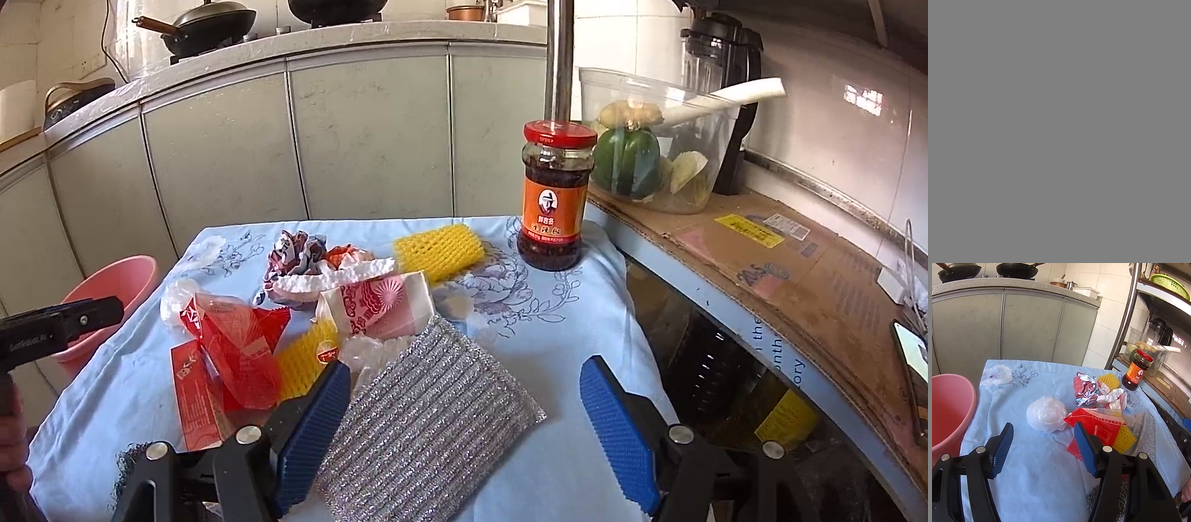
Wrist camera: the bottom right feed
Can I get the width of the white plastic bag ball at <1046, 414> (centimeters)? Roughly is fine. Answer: 6
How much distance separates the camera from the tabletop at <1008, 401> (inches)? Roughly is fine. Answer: 10
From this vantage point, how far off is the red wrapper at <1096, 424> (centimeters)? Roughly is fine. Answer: 17
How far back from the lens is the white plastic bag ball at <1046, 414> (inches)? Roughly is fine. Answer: 7
